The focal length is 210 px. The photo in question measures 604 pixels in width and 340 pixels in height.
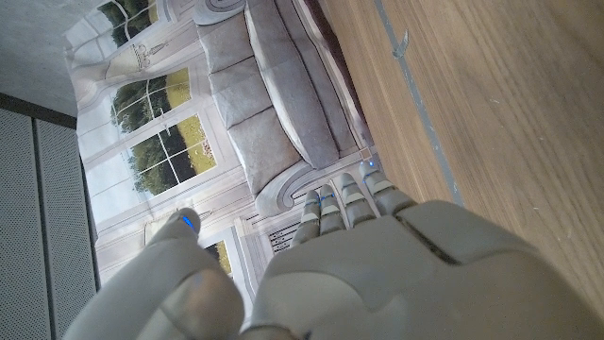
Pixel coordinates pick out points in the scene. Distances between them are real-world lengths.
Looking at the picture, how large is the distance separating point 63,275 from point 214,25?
1350 millimetres

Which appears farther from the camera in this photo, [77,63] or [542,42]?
[77,63]

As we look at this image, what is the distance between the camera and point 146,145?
645mm

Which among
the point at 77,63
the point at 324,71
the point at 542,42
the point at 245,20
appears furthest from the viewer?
the point at 77,63

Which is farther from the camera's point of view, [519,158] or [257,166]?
[257,166]

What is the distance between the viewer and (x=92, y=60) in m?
0.77

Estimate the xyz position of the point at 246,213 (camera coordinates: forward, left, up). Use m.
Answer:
(0.592, 0.143, -0.099)

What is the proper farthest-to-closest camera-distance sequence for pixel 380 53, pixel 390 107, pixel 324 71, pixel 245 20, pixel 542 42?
pixel 245 20 > pixel 324 71 > pixel 390 107 > pixel 380 53 > pixel 542 42

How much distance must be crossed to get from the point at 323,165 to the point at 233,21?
54.4 centimetres

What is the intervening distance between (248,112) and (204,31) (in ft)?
1.14

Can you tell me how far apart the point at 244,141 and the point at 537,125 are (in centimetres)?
57.1

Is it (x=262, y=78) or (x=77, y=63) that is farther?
(x=77, y=63)

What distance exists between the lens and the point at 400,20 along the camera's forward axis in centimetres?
27.4

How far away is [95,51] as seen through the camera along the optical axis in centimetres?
77.6

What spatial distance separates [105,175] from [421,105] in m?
0.86

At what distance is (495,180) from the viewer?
0.655 ft

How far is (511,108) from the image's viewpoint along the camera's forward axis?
16.3cm

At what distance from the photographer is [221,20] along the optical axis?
2.319 feet

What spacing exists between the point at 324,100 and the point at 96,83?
2.572 ft

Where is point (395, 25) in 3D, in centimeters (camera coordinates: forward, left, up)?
(28.8, -13.5, 18.9)

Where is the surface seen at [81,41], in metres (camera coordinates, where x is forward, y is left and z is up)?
(0.789, 0.811, 0.464)

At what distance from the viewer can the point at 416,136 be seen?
1.062 ft

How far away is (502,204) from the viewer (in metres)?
0.20
